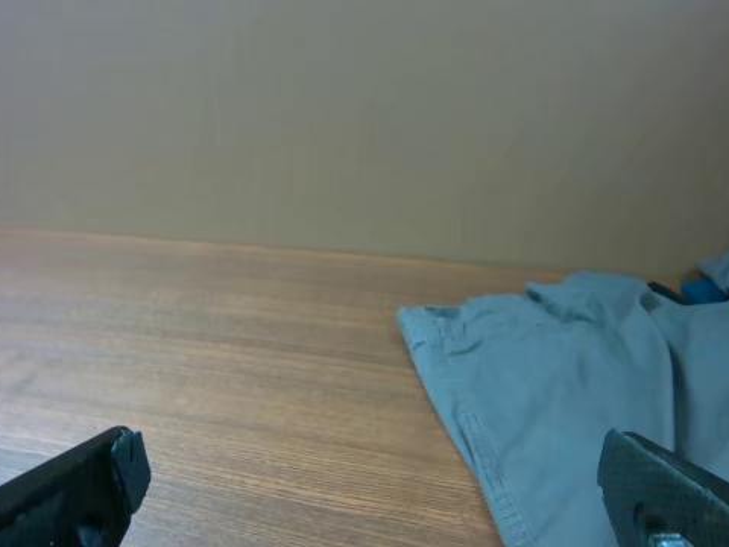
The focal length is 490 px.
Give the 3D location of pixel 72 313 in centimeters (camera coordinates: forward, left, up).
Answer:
(51.2, 30.2, -4.2)

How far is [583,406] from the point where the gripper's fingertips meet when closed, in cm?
30.5

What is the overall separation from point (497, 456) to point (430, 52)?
16.31 inches

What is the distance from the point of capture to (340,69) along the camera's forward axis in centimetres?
55.3

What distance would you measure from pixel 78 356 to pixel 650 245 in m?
0.617

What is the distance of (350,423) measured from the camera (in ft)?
1.200

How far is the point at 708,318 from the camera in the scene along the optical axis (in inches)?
16.10

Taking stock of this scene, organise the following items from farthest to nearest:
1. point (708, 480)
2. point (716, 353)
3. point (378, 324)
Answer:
point (378, 324), point (716, 353), point (708, 480)

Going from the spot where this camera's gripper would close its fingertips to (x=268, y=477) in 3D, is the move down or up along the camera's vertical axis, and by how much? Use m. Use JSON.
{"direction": "down", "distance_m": 0.098}

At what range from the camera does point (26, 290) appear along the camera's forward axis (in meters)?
0.559

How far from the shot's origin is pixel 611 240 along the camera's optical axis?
0.577 m

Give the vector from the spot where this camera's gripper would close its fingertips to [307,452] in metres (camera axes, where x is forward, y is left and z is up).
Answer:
(0.245, 0.041, -0.088)

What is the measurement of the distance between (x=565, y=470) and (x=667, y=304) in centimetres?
22.7

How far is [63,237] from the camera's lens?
27.89 inches

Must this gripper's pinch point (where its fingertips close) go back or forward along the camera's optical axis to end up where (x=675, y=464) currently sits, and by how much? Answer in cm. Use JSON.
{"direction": "back", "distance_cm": 2.1}

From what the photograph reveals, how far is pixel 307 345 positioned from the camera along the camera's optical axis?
0.458 metres

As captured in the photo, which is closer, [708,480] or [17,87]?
[708,480]

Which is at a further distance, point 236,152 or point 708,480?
point 236,152

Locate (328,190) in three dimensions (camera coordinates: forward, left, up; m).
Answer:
(0.621, 0.044, 0.104)

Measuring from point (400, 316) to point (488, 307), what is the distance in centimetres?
8.7

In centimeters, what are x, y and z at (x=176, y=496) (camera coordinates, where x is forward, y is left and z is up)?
(30.8, 11.7, -13.9)

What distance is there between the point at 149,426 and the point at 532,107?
48.0 centimetres

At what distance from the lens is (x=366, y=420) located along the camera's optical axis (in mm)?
367

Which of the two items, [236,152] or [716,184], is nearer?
[716,184]

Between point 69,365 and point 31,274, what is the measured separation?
9.27 inches

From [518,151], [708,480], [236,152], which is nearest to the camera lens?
[708,480]

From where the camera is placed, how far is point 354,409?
0.378 m
